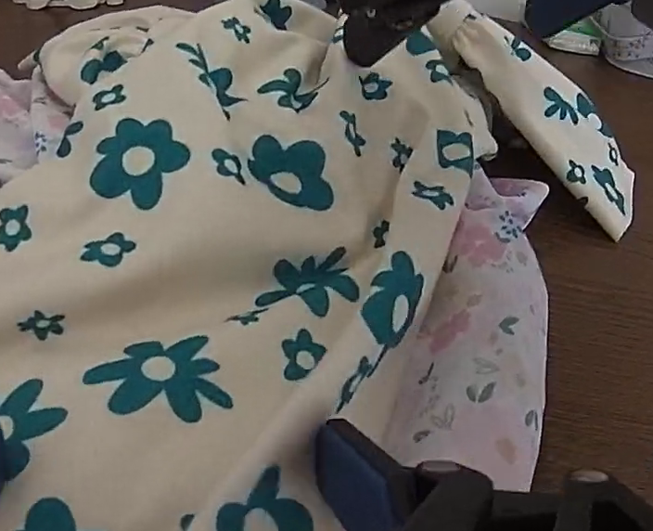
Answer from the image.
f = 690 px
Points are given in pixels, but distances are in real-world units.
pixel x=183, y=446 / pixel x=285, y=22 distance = 20.5 cm
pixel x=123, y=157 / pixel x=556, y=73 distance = 25.2 cm
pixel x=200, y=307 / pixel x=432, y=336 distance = 6.9 cm
